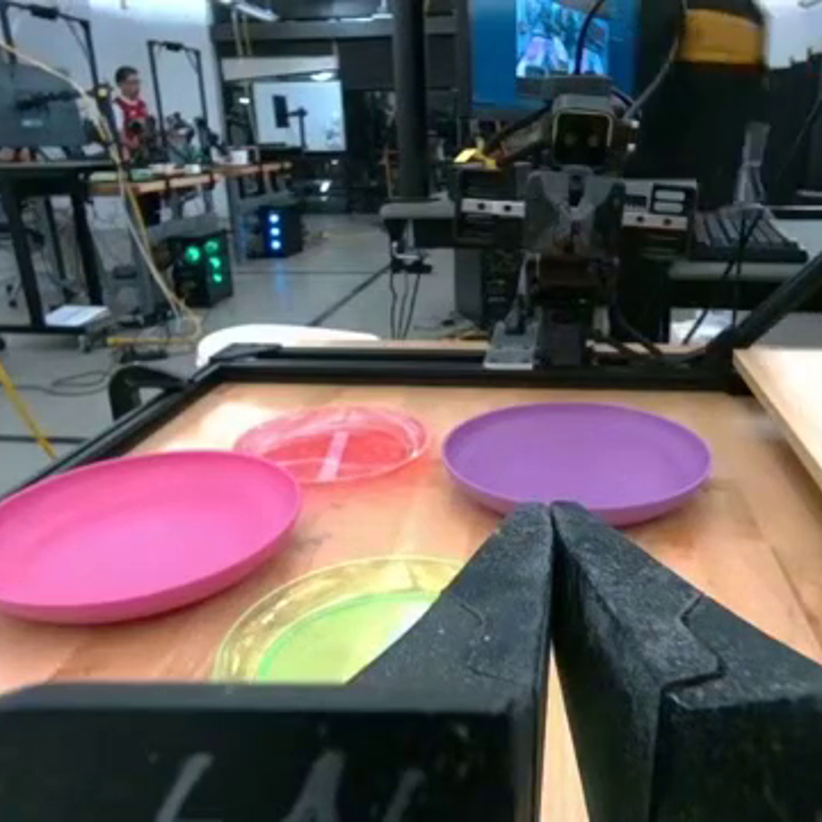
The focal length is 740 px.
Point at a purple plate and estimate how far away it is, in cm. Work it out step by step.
Position in the image: (606, 457)
Endpoints: (444, 447), (709, 474)
Span in pixels = sqrt((709 - 444)^2 + (474 - 447)^2) = 266 px
Real span ≈ 19.5 cm
Depth = focal length * real span / span in pixels = 740 * 19.5 / 266 = 54.2 cm
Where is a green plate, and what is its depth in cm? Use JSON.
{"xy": [327, 619], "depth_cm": 39.3}
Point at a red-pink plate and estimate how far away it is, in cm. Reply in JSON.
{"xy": [140, 533], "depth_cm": 47.7}
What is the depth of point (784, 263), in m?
1.03
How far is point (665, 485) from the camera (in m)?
0.53
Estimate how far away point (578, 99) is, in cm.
61.8
